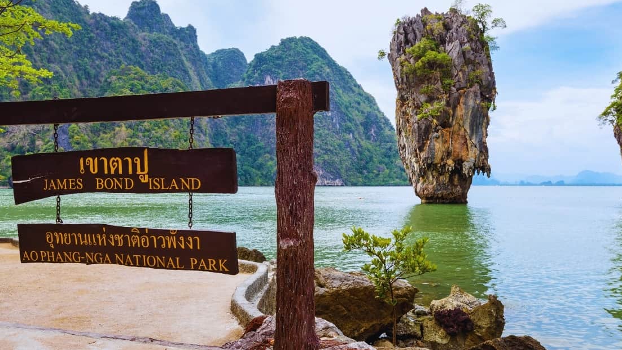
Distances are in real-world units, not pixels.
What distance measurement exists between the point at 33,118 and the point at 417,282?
11.9 m

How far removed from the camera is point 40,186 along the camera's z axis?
381 centimetres

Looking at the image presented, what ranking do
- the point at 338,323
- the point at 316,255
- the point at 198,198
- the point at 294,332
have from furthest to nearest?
the point at 198,198 → the point at 316,255 → the point at 338,323 → the point at 294,332

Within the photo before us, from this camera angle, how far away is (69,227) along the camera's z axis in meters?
3.78

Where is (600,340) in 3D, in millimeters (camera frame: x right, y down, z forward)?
(5504, 3132, 9156)

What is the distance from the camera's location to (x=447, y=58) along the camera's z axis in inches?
1703

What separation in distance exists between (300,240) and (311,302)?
428mm

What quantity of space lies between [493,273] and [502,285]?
188 centimetres

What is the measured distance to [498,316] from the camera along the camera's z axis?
9.04 metres

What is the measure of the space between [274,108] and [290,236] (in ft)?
2.81

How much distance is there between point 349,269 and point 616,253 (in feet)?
39.1

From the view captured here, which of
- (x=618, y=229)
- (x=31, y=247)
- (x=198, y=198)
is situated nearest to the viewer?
(x=31, y=247)

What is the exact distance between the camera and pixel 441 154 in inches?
1738

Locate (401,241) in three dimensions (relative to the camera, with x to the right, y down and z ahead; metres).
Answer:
(1.68, 1.25, 8.99)

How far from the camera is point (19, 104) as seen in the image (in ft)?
12.9

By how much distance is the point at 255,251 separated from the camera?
11.8 meters

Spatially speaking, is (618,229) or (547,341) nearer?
(547,341)

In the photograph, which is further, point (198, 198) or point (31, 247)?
point (198, 198)

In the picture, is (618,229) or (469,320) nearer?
(469,320)

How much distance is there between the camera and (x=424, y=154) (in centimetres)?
4506

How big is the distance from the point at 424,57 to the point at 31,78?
1500 inches

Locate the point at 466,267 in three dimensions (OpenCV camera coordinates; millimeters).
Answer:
(5408, 3204, 16760)

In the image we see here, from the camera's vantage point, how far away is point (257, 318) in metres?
5.11
